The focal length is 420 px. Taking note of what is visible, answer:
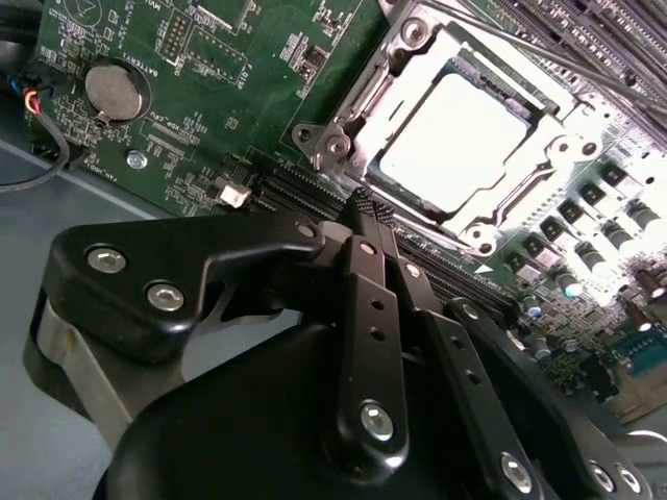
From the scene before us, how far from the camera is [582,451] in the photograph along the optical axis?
0.261ft

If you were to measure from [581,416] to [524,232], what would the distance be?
4.09 inches

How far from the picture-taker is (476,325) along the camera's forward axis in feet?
0.364

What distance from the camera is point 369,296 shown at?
93mm

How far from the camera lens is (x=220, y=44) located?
14.2 cm

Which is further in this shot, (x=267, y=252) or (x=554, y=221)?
(x=554, y=221)

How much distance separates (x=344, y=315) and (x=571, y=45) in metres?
0.123

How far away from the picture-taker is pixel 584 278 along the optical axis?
19.2 centimetres

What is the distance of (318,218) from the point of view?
0.583ft

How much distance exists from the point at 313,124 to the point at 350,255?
0.068 metres

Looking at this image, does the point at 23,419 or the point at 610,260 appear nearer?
the point at 610,260

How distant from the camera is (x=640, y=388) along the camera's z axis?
208 millimetres

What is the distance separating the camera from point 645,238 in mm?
179

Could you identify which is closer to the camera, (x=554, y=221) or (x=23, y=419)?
(x=554, y=221)

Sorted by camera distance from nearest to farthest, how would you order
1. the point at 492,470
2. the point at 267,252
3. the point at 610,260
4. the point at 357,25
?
the point at 492,470, the point at 267,252, the point at 357,25, the point at 610,260

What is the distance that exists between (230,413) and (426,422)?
0.036m

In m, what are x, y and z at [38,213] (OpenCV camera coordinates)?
(-0.109, -0.013, 0.152)

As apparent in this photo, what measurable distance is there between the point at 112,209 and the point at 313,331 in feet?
0.405

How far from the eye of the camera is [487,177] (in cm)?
15.9

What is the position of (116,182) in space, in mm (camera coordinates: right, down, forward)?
(-92, -28, 175)

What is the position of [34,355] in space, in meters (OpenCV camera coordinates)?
(-0.058, 0.021, 0.079)

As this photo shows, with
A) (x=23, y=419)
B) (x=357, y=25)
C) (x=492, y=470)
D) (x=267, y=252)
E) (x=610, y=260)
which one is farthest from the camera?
(x=23, y=419)

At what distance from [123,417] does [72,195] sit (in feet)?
0.429
